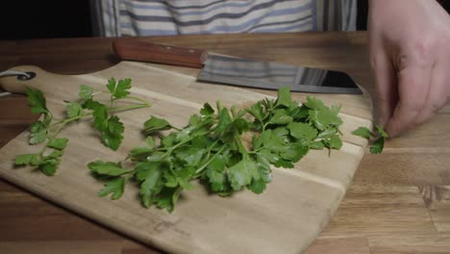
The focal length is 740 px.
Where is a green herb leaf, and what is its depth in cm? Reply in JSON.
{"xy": [107, 168], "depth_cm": 73.7}
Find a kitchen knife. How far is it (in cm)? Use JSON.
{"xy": [239, 68], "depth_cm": 92.0}
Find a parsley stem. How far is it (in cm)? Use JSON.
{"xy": [128, 108], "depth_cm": 85.9}
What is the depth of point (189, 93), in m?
0.886
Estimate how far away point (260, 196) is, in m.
0.727
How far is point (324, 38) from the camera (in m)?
1.028
